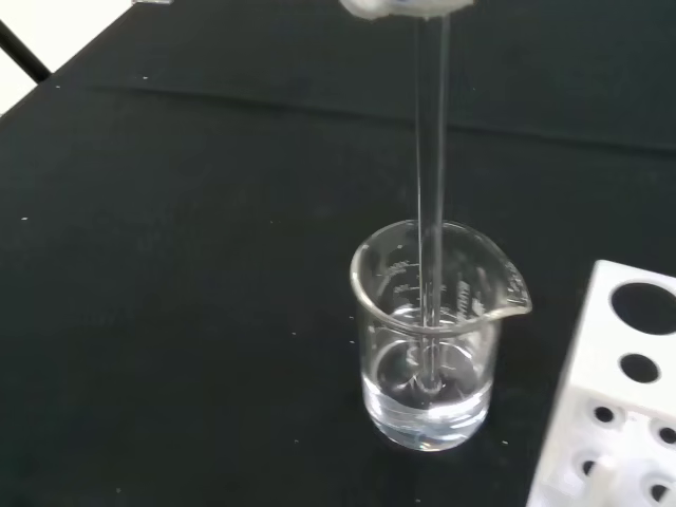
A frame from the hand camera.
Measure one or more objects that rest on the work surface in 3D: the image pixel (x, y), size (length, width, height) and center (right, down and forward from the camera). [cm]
- clear glass beaker: [427, 389]; [6.9, 6.7, 9.8]; [4.2, 4.2, 30.8] cm

